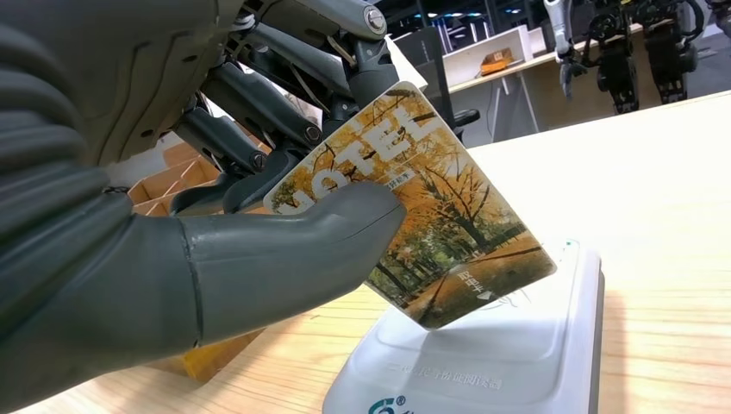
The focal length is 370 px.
The estimated depth of the spot at x=185, y=184 from the camera is 0.309 metres.
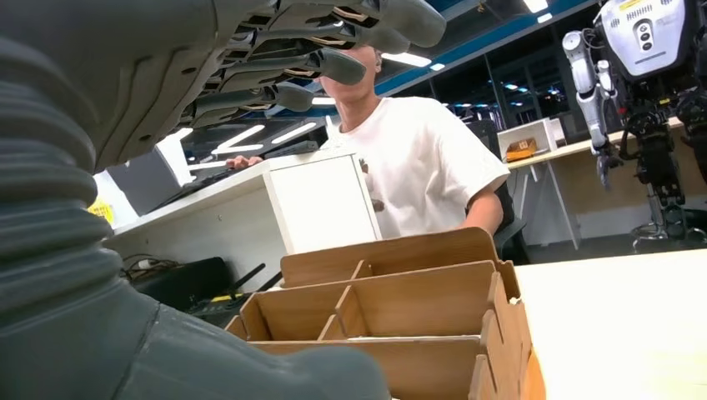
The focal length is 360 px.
The estimated depth of the spot at x=387, y=226 from the camera is 0.891 metres.
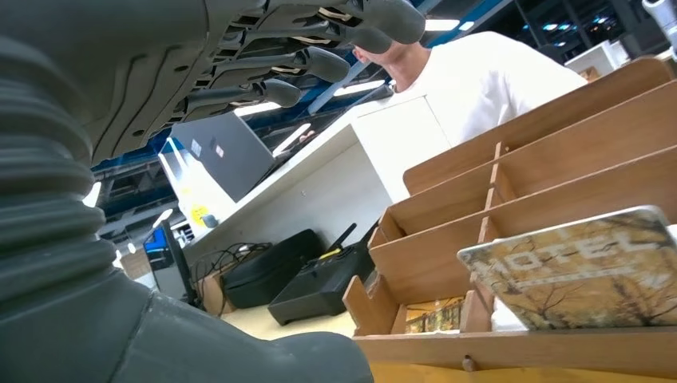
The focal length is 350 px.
The estimated depth of the spot at x=421, y=79 from the camera is 0.862 metres.
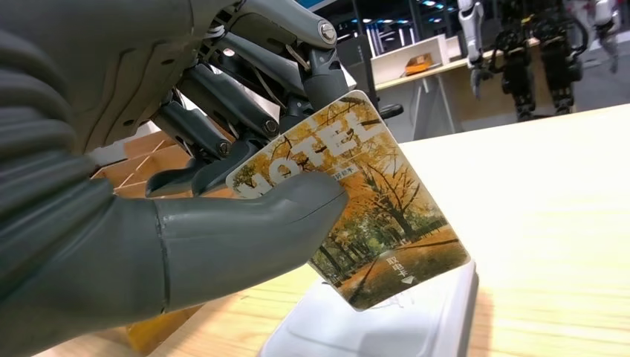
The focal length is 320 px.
The estimated depth of the spot at x=176, y=155 from the camera is 0.314 metres.
